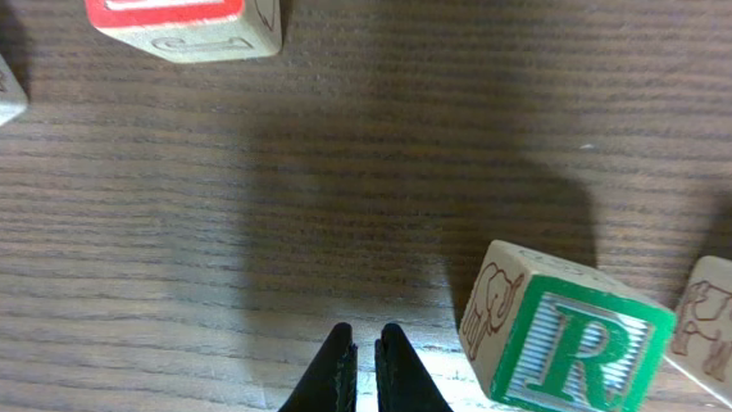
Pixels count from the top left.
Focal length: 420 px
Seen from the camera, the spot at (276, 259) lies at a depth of 112 millimetres.
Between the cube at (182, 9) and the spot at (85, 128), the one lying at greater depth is the spot at (85, 128).
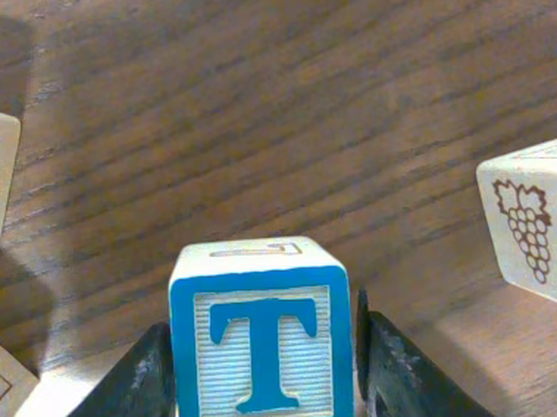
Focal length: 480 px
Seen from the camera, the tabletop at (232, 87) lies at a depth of 105 millimetres.
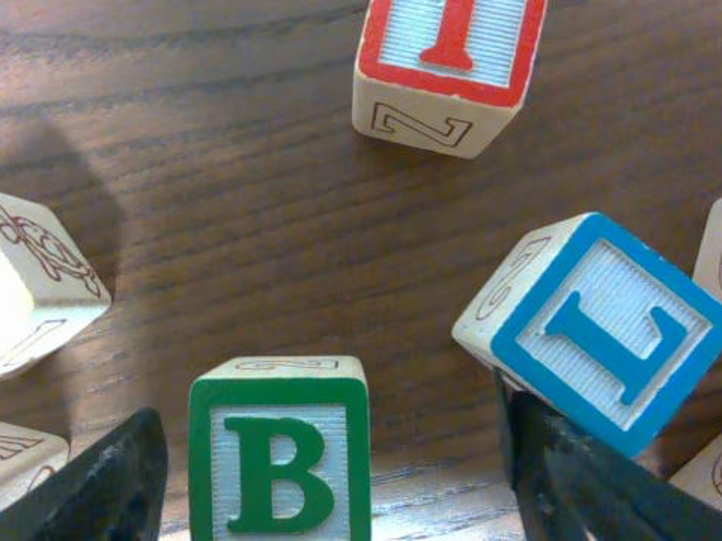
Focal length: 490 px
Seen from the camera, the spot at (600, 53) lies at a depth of 117 millimetres.
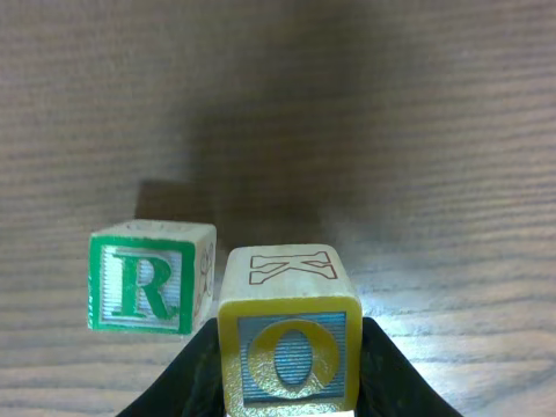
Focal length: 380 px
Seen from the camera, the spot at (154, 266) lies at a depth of 103 millimetres.
